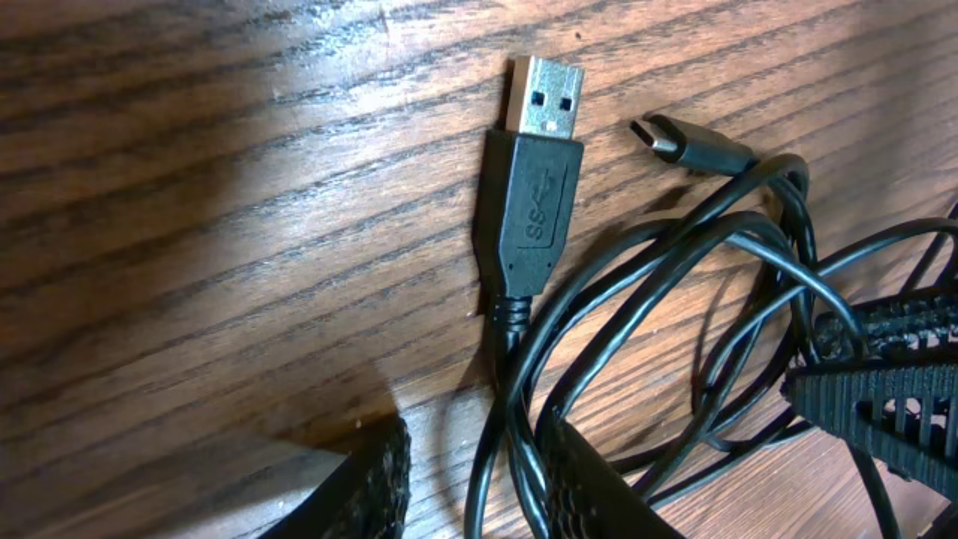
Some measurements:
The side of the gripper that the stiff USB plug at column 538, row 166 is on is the right.
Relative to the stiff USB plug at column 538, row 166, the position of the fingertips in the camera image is lower.
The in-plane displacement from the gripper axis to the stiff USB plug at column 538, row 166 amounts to 1.1 centimetres right and 5.2 centimetres up.
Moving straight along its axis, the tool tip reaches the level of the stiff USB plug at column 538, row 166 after 1.1 centimetres.
